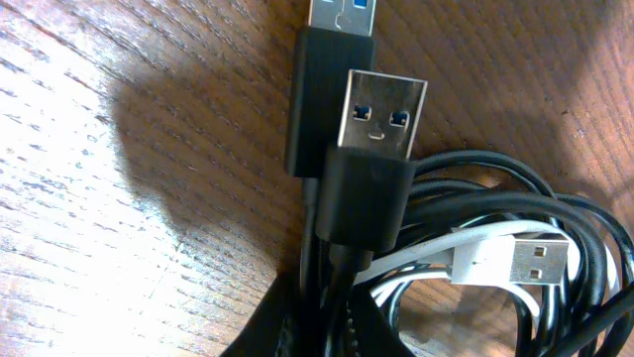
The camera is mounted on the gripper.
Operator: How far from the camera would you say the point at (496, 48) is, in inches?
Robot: 2.9 in
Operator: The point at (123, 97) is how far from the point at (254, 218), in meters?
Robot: 0.039 m
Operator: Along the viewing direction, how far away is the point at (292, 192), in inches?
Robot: 3.2 in
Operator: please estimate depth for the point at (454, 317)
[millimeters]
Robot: 129 mm
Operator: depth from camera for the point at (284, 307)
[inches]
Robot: 2.9 in
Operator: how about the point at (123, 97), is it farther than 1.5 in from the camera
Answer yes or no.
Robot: yes
